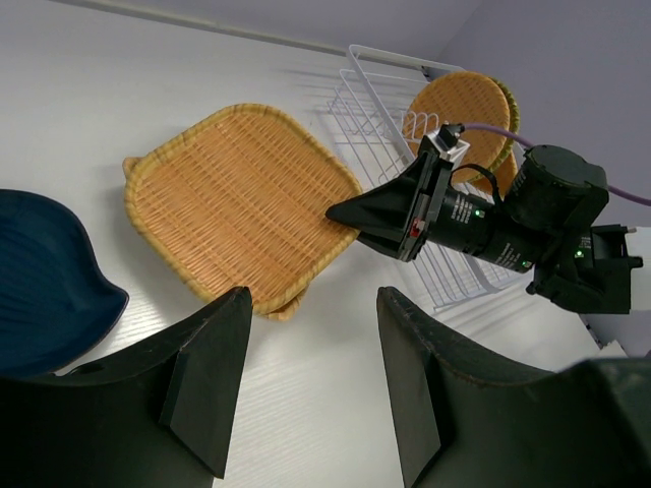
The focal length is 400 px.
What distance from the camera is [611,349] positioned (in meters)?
0.717

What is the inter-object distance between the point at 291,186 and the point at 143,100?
0.747 feet

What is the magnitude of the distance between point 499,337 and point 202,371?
1.893ft

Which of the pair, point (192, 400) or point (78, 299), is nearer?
point (192, 400)

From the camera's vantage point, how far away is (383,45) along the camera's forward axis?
2.798ft

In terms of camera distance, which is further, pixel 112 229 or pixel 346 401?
pixel 346 401

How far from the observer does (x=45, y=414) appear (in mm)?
47

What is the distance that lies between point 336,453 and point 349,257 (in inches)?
9.17

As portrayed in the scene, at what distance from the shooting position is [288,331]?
420mm

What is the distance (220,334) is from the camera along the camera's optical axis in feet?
0.357

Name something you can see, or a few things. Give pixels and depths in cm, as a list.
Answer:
- held plate [233,193]: 39.1 cm

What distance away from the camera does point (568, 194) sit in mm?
320

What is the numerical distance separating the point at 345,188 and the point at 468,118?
1.072 feet

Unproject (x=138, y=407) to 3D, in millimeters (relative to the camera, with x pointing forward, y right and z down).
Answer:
(64, -31, 25)

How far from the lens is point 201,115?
0.510m

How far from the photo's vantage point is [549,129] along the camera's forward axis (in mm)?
780

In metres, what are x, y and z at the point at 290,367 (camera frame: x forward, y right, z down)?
(0.401, -0.038, 0.119)

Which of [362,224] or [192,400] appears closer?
[192,400]
